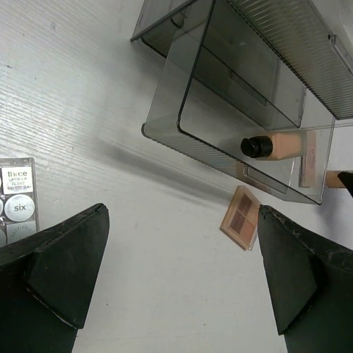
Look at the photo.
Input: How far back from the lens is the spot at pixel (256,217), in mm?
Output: 411mm.
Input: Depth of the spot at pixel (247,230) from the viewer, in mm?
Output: 398mm.
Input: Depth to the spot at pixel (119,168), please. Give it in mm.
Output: 280mm.
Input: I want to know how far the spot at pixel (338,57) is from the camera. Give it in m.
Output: 0.237m.
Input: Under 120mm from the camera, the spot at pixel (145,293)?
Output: No.
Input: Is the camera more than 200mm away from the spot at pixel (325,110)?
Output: Yes.
